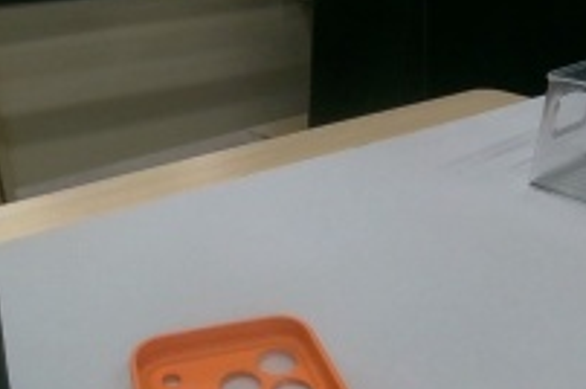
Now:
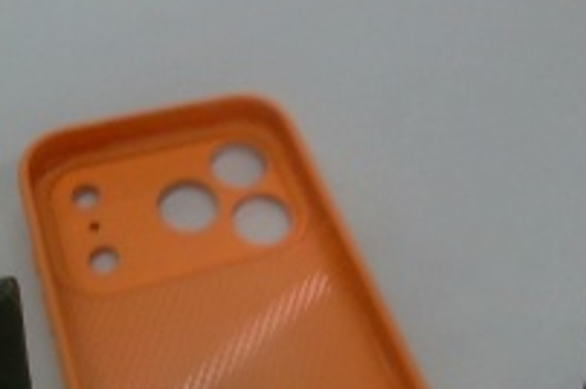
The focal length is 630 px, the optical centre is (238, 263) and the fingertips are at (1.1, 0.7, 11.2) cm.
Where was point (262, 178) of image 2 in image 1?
[293, 369]
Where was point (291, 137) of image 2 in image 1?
[312, 341]
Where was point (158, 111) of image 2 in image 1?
[222, 328]
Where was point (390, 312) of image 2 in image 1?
out of view
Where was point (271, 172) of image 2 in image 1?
[299, 365]
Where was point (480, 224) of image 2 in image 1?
out of view
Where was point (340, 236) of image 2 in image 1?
out of view
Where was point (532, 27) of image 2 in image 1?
[500, 272]
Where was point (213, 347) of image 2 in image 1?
out of view
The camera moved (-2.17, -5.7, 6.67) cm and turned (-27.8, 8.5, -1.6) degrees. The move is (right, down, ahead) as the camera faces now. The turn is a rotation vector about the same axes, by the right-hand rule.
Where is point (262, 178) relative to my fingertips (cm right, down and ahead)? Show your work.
In image 1: (293, 369)
Lens distortion: small
With the camera's turn undone = (293, 369) rotated by (27.8, -8.5, 1.6) degrees = (199, 55)
Disparity in y = 55 − 178 = -123 px
Pixels from centre = 55 − 263 = -208 px
Depth = (focal length × move down − pixels from centre × move ahead) ÷ disparity = (630 × (-5.7) − (-208) × 6.67) ÷ (-123) = (-3591 − (-1387.36)) ÷ (-123) = -2203.64 ÷ (-123) = 17.9 cm
Right of the camera = (x − centre x) × depth ÷ focal length = (262 − 238) × 17.9 ÷ 630 = 0.7 cm
Down from the camera = (y − centre y) × depth ÷ focal length = (178 − 263) × 17.9 ÷ 630 = -2.4 cm
Offset = (right, down, depth) − fingertips = (0.7, -2.4, 17.9) − (1.1, 0.7, 11.2) = (-0.4, -3.1, 6.7) cm
Between the fingers? no
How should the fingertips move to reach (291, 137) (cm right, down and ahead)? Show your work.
In image 1: (312, 341)
Lens distortion: small
With the camera's turn undone = (312, 341) rotated by (27.8, -8.5, 1.6) degrees = (220, 25)
Disparity in y = 25 − 137 = -112 px
Pixels from centre = 25 − 263 = -238 px
Depth = (focal length × move down − pixels from centre × move ahead) ÷ disparity = (630 × (-5.7) − (-238) × 6.67) ÷ (-112) = (-3591 − (-1587.46)) ÷ (-112) = -2003.54 ÷ (-112) = 17.9 cm
Right of the camera = (x − centre x) × depth ÷ focal length = (291 − 238) × 17.9 ÷ 630 = 1.5 cm
Down from the camera = (y − centre y) × depth ÷ focal length = (137 − 263) × 17.9 ÷ 630 = -3.6 cm
Offset = (right, down, depth) − fingertips = (1.5, -3.6, 17.9) − (1.1, 0.7, 11.2) = (0.4, -4.3, 6.7) cm
Between the fingers? no
